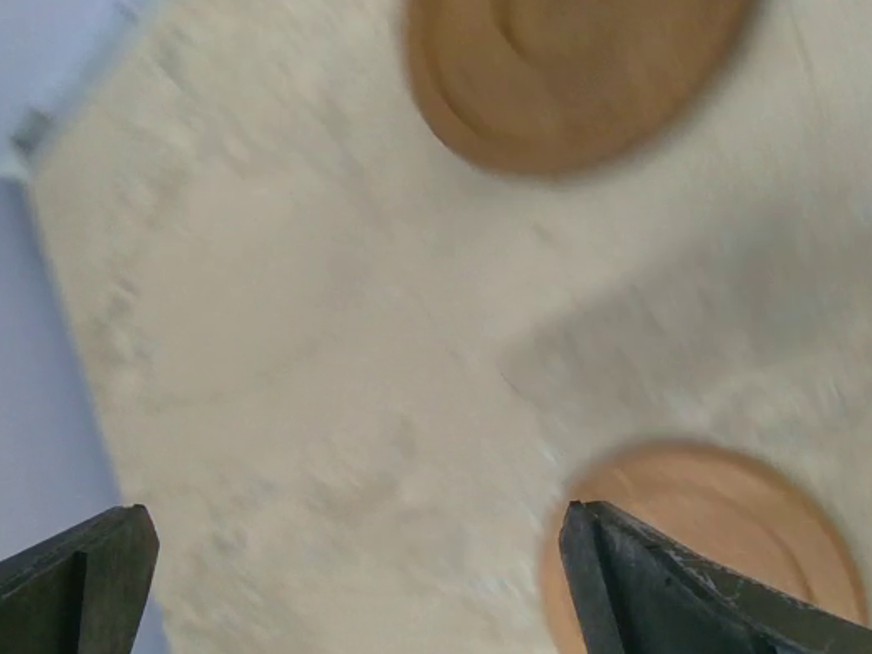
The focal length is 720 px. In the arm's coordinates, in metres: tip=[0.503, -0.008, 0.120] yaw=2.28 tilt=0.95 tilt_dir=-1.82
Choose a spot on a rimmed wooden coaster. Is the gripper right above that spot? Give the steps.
Rimmed wooden coaster: at (551, 74)
Spot straight below the gripper: (570, 454)
Gap right in the image: about -0.004 m
Gap up in the image: about 0.112 m
Image right, in the arm's axes = (cos(yaw), sin(yaw)) = (cos(2.28), sin(2.28)) = (-0.651, 0.759)
Image up, in the arm's axes = (-sin(yaw), cos(yaw)) = (-0.759, -0.651)
Move = gap right * image right + gap up * image up = -0.004 * (-0.651, 0.759) + 0.112 * (-0.759, -0.651) = (-0.082, -0.076) m
New position = tip + move = (0.503, -0.008) + (-0.082, -0.076) = (0.421, -0.084) m
Distance to move = sqrt((-0.082)^2 + (-0.076)^2) = 0.112 m
Lined up (within 0.02 m)? 0.112 >= 0.02, so no
